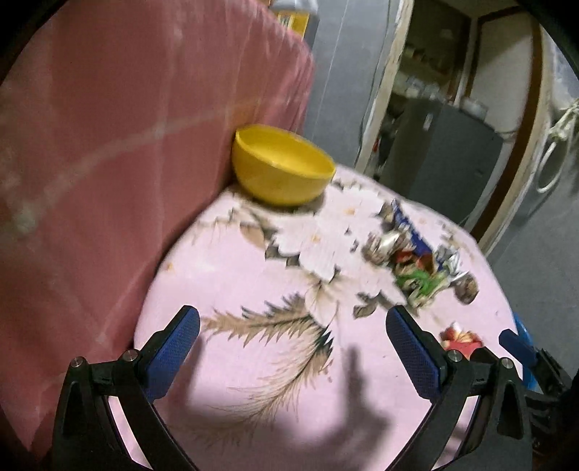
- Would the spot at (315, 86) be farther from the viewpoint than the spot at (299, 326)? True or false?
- true
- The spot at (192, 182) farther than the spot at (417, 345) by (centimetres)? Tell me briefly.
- by 11.8cm
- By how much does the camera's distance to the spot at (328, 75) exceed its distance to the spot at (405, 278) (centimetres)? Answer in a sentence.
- Depth difference is 31.7cm.
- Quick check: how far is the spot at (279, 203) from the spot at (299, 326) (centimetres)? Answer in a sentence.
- It's about 15.7cm.
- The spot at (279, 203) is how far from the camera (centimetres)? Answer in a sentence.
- I'd estimate 26.5cm.
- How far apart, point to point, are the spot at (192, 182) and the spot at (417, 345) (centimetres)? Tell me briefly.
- Just about 21.2cm.
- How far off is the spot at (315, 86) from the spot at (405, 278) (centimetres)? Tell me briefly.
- approx 62.4cm
